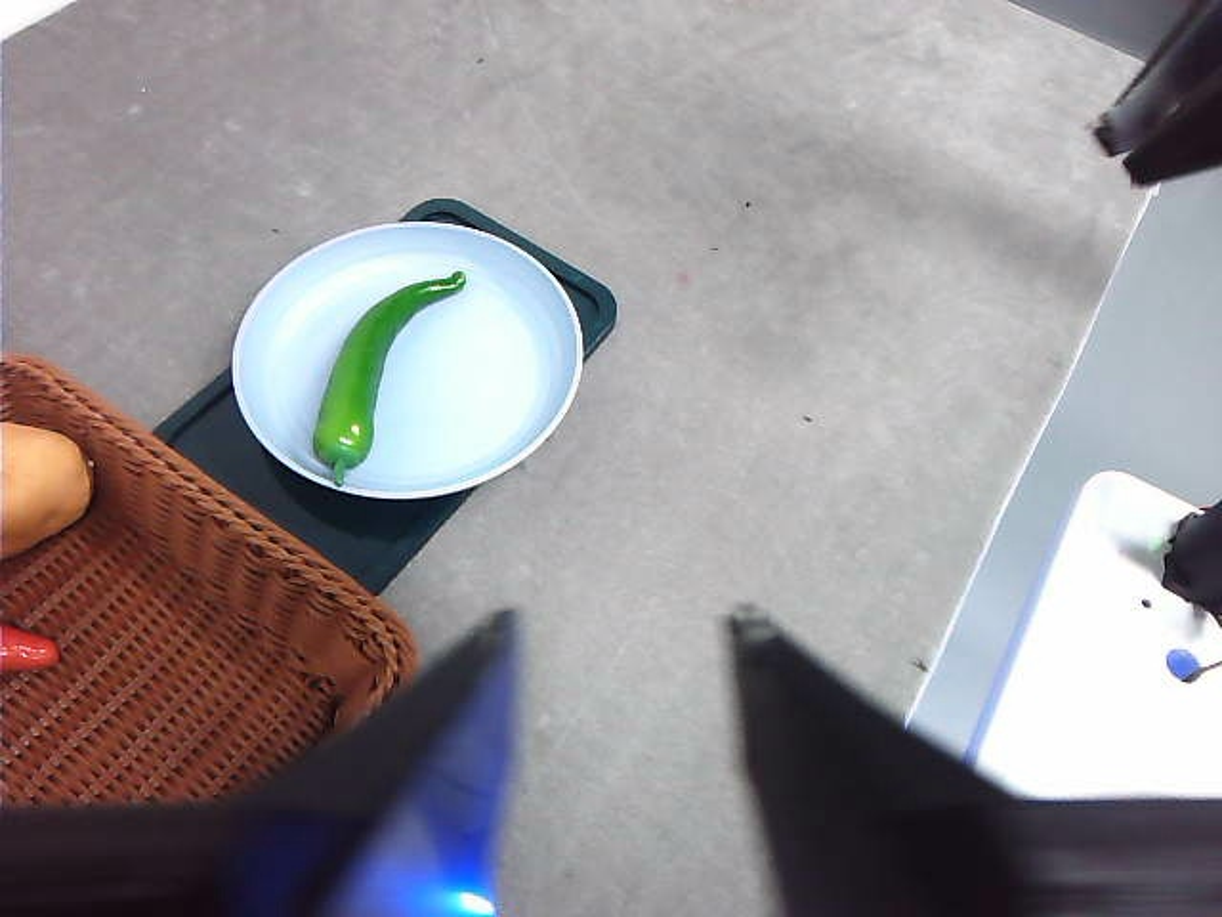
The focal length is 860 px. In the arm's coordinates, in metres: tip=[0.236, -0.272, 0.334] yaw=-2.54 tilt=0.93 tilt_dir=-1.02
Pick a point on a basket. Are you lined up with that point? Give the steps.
Basket: pixel (218, 648)
Where the gripper would land if lowered vertically: (587, 893)
Gap right in the picture: about -0.185 m
Gap up in the picture: about 0.108 m
Picture right, in the arm's axes = (cos(yaw), sin(yaw)) = (cos(-2.54), sin(-2.54)) = (-0.824, -0.566)
Picture up, in the arm's axes = (-sin(yaw), cos(yaw)) = (0.566, -0.824)
Move = gap right * picture right + gap up * picture up = -0.185 * (-0.824, -0.566) + 0.108 * (0.566, -0.824) = (0.214, 0.016) m
Target = tip + move = (0.236, -0.272) + (0.214, 0.016) = (0.450, -0.256) m
Distance to move = sqrt(0.214^2 + 0.016^2) = 0.215 m
Lined up (within 0.02 m)? 0.215 >= 0.02, so no
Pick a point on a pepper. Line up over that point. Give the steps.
Pepper: pixel (350, 400)
Where the gripper would land if lowered vertically: (587, 893)
Gap right in the picture: about -0.137 m
Gap up in the picture: about 0.243 m
Picture right, in the arm's axes = (cos(yaw), sin(yaw)) = (cos(-2.54), sin(-2.54)) = (-0.824, -0.566)
Picture up, in the arm's axes = (-sin(yaw), cos(yaw)) = (0.566, -0.824)
Move = gap right * picture right + gap up * picture up = -0.137 * (-0.824, -0.566) + 0.243 * (0.566, -0.824) = (0.250, -0.123) m
Target = tip + move = (0.236, -0.272) + (0.250, -0.123) = (0.486, -0.395) m
Distance to move = sqrt(0.250^2 + (-0.123)^2) = 0.279 m
Lined up already (within 0.02 m)? 0.279 >= 0.02, so no
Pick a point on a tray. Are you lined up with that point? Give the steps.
Tray: pixel (371, 539)
Where the gripper would land if lowered vertically: (587, 893)
Gap right in the picture: about -0.122 m
Gap up in the picture: about 0.172 m
Picture right, in the arm's axes = (cos(yaw), sin(yaw)) = (cos(-2.54), sin(-2.54)) = (-0.824, -0.566)
Picture up, in the arm's axes = (-sin(yaw), cos(yaw)) = (0.566, -0.824)
Move = gap right * picture right + gap up * picture up = -0.122 * (-0.824, -0.566) + 0.172 * (0.566, -0.824) = (0.198, -0.073) m
Target = tip + move = (0.236, -0.272) + (0.198, -0.073) = (0.434, -0.345) m
Distance to move = sqrt(0.198^2 + (-0.073)^2) = 0.211 m
Lined up (within 0.02 m)? 0.211 >= 0.02, so no
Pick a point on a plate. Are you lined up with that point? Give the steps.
Plate: pixel (482, 377)
Where the gripper would land if lowered vertically: (587, 893)
Gap right in the picture: about -0.071 m
Gap up in the picture: about 0.284 m
Picture right, in the arm's axes = (cos(yaw), sin(yaw)) = (cos(-2.54), sin(-2.54)) = (-0.824, -0.566)
Picture up, in the arm's axes = (-sin(yaw), cos(yaw)) = (0.566, -0.824)
Move = gap right * picture right + gap up * picture up = -0.071 * (-0.824, -0.566) + 0.284 * (0.566, -0.824) = (0.219, -0.194) m
Target = tip + move = (0.236, -0.272) + (0.219, -0.194) = (0.455, -0.466) m
Distance to move = sqrt(0.219^2 + (-0.194)^2) = 0.293 m
Lined up (within 0.02 m)? 0.293 >= 0.02, so no
